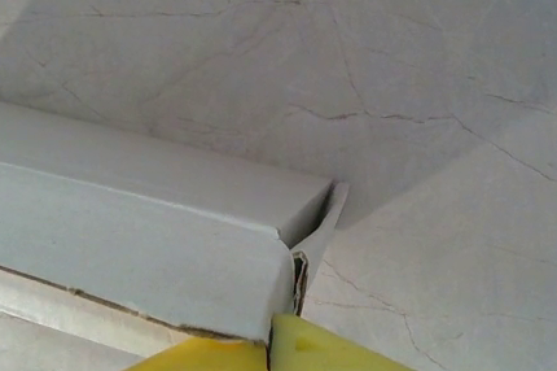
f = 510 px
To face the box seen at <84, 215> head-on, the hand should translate 36 mm to the left and 17 mm up.
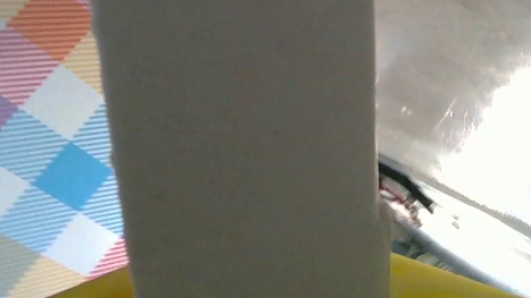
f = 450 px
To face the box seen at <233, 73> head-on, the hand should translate 6 mm to the left and 53 mm up.
